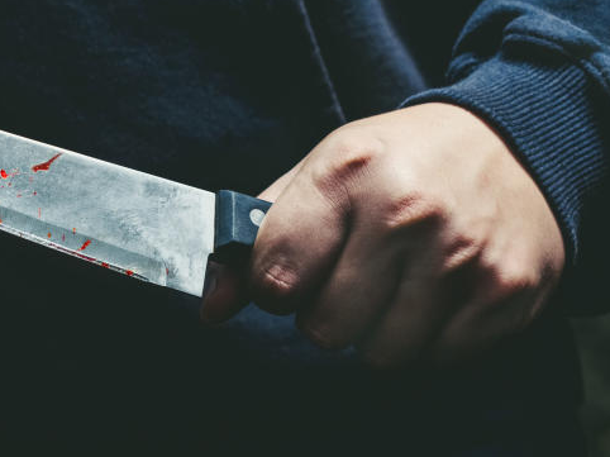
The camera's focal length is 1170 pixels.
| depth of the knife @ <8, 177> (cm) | 44.3 |
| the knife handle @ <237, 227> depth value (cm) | 43.0 |
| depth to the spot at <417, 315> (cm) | 42.6 |
